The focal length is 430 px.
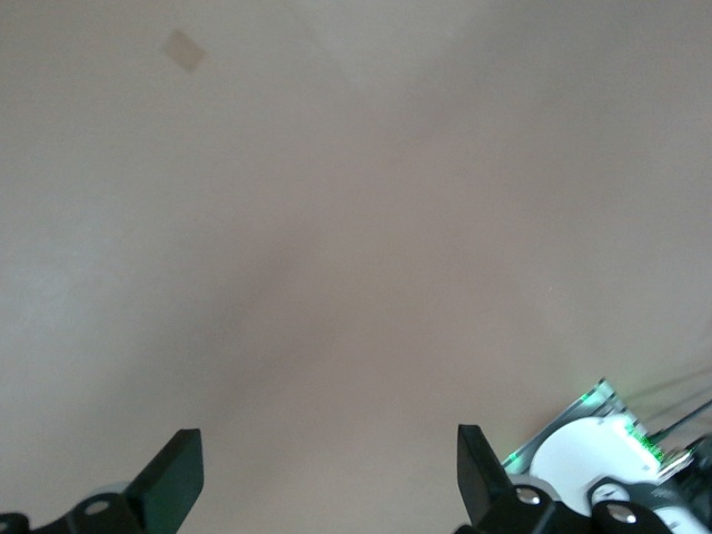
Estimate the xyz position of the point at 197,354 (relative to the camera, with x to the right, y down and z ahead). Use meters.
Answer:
(-0.176, 0.090, 0.468)

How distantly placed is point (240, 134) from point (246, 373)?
10.18 inches

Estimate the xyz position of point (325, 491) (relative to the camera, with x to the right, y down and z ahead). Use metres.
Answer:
(-0.045, 0.291, 0.569)

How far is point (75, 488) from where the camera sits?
1.624ft

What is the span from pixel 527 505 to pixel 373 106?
0.38 m

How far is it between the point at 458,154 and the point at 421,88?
77 millimetres

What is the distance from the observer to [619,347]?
0.58m

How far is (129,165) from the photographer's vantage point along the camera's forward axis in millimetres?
391

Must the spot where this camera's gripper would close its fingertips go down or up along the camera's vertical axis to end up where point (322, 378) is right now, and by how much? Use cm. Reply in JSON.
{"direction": "down", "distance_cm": 6.4}

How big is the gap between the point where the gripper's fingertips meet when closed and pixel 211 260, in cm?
31.4

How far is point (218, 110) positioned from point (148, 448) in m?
0.39

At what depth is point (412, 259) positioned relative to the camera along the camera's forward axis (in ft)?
1.57

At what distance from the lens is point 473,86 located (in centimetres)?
42.6

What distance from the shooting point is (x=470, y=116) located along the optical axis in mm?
436

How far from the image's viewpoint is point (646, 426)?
64.9 cm

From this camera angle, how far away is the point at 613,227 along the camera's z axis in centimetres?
51.4

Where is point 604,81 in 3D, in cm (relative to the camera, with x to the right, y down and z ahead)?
(25.8, -20.0, 45.0)

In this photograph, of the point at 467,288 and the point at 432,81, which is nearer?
the point at 432,81

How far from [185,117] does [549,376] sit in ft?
1.75

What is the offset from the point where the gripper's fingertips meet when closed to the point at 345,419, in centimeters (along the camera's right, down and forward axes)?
(-0.7, 12.2, 37.1)

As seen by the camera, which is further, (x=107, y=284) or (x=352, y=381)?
(x=352, y=381)

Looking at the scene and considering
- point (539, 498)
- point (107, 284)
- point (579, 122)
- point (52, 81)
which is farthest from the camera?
point (579, 122)

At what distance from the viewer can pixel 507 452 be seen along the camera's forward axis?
0.61 meters

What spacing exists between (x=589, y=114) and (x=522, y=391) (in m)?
0.35

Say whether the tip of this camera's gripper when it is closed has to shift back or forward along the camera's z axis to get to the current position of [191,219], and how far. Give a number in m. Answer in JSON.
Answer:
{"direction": "forward", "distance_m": 0.254}

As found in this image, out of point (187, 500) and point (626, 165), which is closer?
point (187, 500)

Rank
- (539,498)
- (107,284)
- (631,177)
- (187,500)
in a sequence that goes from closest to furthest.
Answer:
(539,498)
(187,500)
(107,284)
(631,177)
